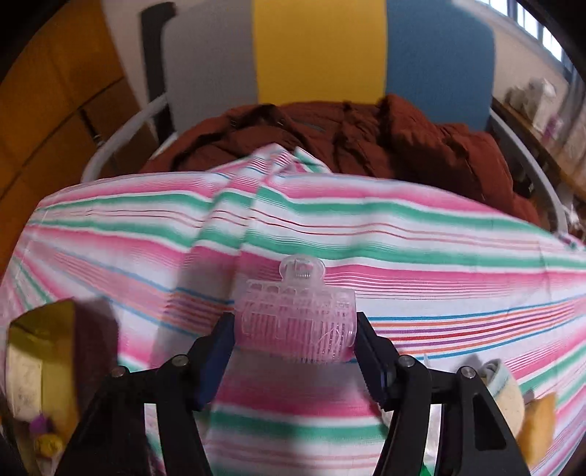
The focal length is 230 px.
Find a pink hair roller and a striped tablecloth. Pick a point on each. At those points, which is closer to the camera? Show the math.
Pink hair roller: pixel (296, 322), depth: about 10.4 cm
Striped tablecloth: pixel (403, 227), depth: about 17.9 cm
Depths: 10.4 < 17.9
Answer: pink hair roller
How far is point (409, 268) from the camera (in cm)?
16.2
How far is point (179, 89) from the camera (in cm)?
56.4
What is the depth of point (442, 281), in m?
0.155
